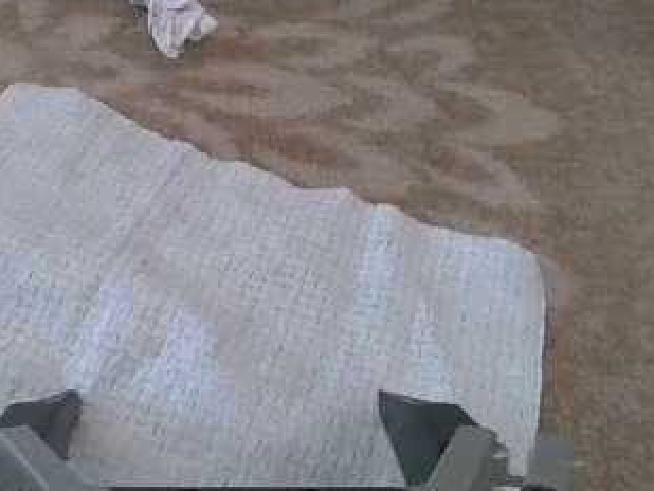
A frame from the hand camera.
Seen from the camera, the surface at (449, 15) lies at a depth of 41 centimetres.
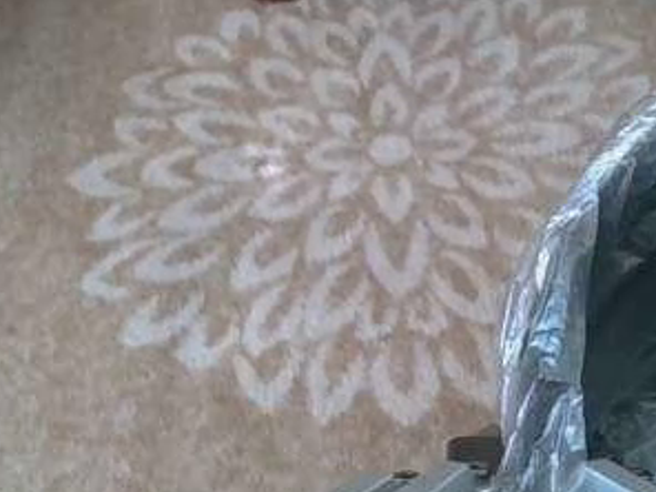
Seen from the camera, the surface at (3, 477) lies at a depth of 53 centimetres.
